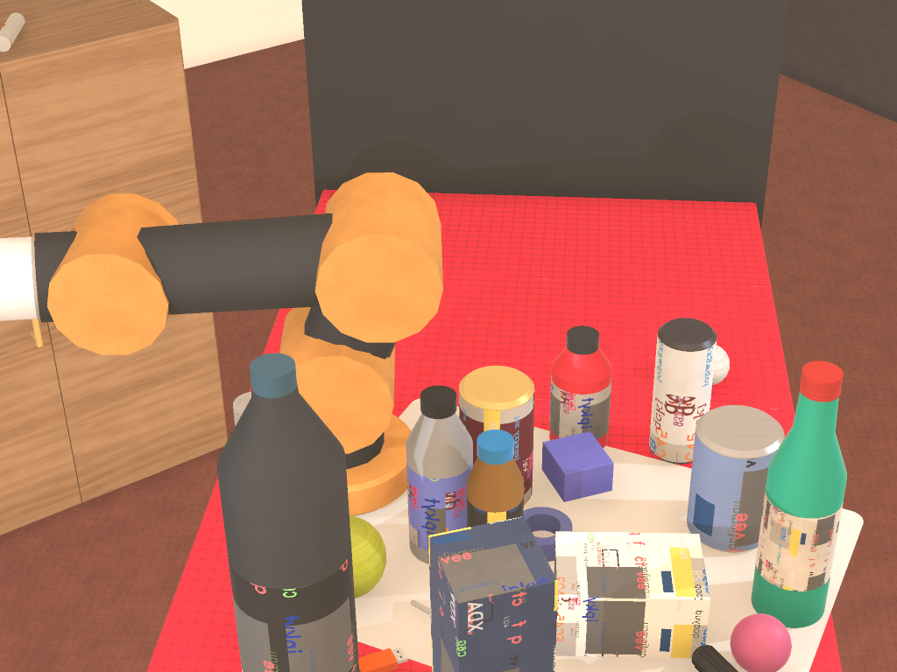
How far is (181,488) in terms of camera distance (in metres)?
2.842

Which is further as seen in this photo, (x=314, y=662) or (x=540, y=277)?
(x=540, y=277)

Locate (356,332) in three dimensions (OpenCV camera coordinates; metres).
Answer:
(-0.077, -0.003, 1.210)

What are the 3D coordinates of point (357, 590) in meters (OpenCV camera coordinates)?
(-0.074, 0.208, 1.187)

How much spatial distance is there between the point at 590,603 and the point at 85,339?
0.500 m

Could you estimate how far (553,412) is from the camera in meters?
1.373

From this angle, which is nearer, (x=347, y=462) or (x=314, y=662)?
(x=314, y=662)

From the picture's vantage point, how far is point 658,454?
4.479ft

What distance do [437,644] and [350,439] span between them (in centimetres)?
31.3

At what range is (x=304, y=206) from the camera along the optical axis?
3849 mm

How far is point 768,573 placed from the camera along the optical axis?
1.164 meters

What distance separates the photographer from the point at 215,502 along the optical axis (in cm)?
132.6

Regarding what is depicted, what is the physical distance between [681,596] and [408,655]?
222mm

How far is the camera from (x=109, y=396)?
2.733 meters

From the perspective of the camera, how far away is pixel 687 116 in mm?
1758

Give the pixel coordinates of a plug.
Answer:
[382, 661]

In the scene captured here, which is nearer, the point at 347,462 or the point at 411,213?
the point at 411,213

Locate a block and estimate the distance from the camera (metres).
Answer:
(577,466), 1.310 metres

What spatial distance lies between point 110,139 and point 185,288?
132.9 centimetres
